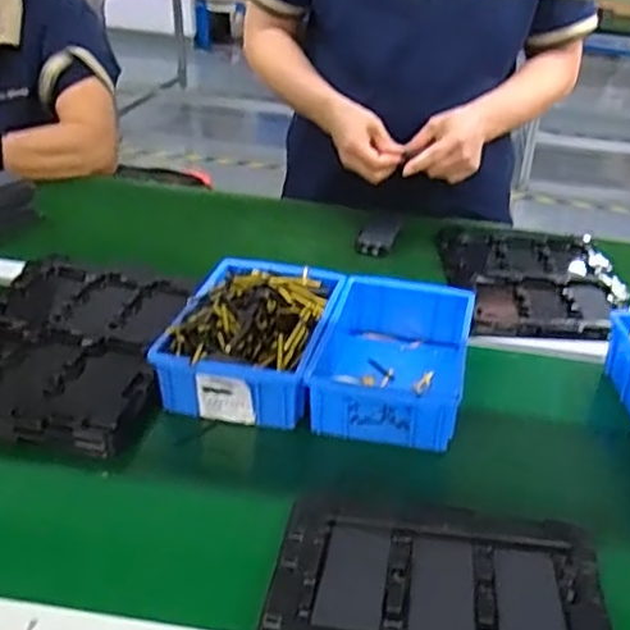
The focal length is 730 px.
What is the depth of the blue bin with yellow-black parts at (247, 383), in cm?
70.1
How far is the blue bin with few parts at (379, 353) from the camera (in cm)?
70.2
